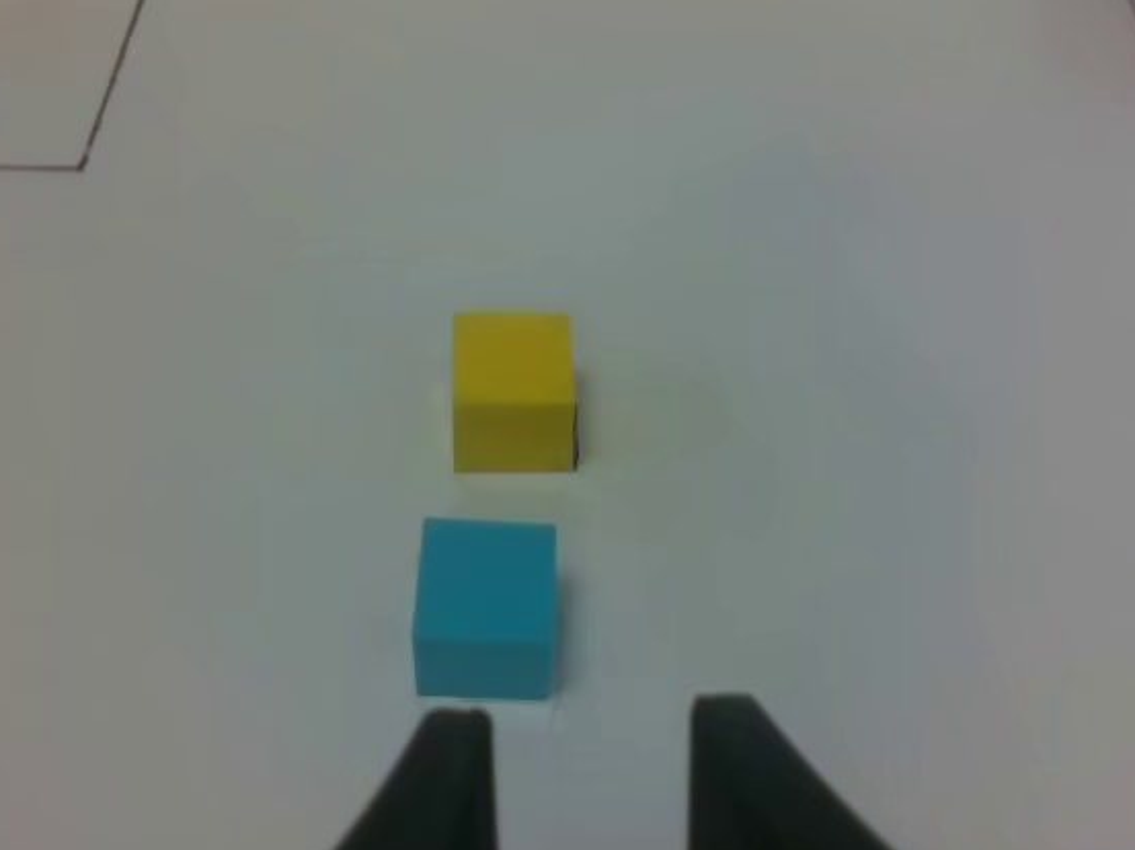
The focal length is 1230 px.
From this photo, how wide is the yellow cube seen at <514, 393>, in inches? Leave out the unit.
1.6
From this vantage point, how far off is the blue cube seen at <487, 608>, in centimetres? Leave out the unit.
36.0
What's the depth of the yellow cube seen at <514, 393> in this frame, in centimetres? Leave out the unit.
40.6
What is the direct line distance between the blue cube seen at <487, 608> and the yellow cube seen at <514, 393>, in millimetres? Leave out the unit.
80
